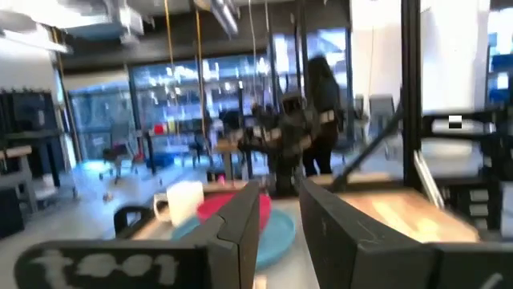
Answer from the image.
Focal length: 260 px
In the direction the fingers point, how far is the round blue plate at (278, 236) ahead of the jaws in m? Answer: I'd say 0.334 metres.
To aim at the round blue plate, must I shift up or down in what my camera sees? Answer: That's a move down.
